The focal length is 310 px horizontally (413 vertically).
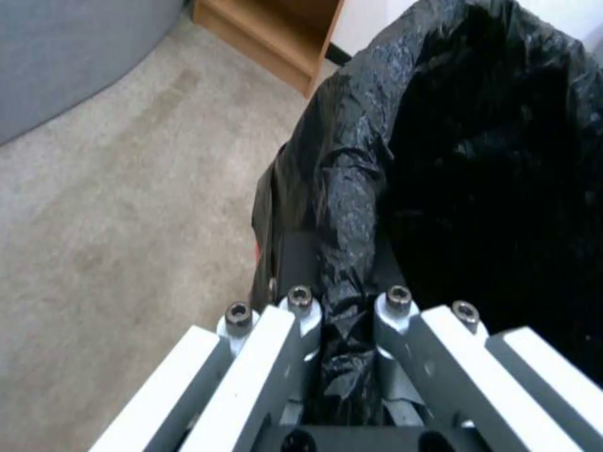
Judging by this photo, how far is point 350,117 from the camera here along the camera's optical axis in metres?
0.114

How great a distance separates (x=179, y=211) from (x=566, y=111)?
52.9cm

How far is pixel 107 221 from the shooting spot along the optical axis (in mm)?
484

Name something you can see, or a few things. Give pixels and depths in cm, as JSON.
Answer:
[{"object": "bin", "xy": [478, 156], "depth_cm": 19.6}]

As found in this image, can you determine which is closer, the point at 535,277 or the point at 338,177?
the point at 338,177

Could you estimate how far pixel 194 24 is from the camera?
90.5cm

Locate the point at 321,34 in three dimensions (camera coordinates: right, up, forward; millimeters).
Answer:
(69, 515, 1101)

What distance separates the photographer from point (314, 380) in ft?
0.306

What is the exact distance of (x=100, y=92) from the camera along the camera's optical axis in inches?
24.17

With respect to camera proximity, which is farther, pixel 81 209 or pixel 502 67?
pixel 81 209

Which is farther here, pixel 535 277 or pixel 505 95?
pixel 535 277

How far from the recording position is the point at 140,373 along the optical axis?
39.9cm

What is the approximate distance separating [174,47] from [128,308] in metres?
0.583

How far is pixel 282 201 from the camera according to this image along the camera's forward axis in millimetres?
151

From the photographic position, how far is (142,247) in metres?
0.487

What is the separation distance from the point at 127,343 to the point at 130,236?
137 millimetres

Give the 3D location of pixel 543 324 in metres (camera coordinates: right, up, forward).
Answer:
(0.164, -0.051, 0.210)
